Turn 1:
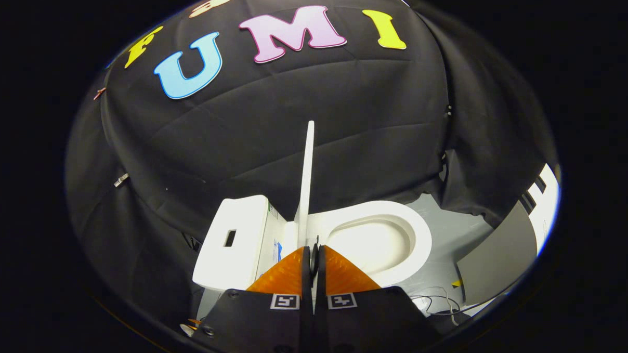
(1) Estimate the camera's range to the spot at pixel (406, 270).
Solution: roughly 14.5 inches
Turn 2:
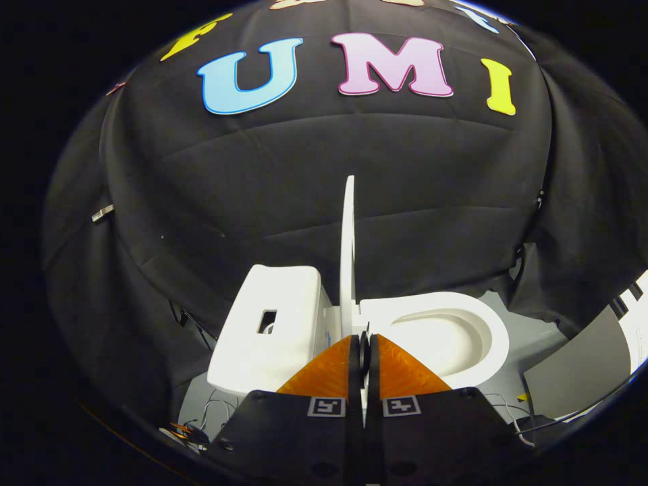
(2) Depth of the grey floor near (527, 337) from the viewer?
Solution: roughly 27.2 inches
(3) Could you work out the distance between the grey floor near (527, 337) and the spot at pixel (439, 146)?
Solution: roughly 46.9 inches
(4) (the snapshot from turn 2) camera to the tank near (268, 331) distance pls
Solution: roughly 15.3 inches
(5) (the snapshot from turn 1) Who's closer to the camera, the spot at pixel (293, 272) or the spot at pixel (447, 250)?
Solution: the spot at pixel (293, 272)
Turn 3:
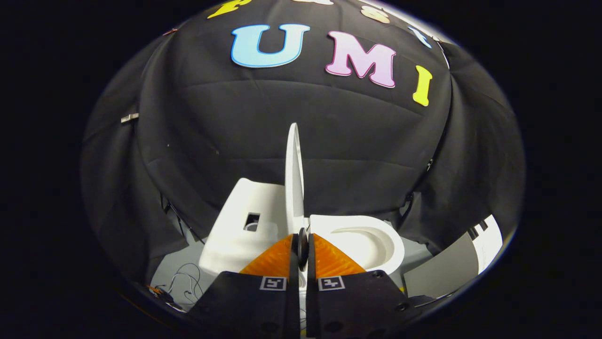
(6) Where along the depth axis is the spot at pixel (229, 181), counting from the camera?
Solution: roughly 28.4 inches
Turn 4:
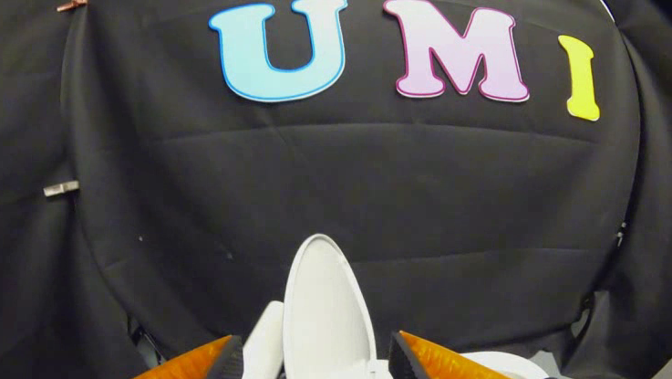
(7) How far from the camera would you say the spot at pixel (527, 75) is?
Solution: roughly 24.8 inches
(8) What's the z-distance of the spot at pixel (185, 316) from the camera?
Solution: roughly 32.1 inches
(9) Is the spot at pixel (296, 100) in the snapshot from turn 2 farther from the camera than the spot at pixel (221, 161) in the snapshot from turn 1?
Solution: no
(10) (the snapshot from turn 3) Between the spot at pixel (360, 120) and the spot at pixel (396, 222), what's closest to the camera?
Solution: the spot at pixel (360, 120)
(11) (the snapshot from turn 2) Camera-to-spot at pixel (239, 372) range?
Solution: roughly 11.3 inches
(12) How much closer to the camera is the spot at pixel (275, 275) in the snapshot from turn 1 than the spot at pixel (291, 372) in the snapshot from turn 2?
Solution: 8.0 inches
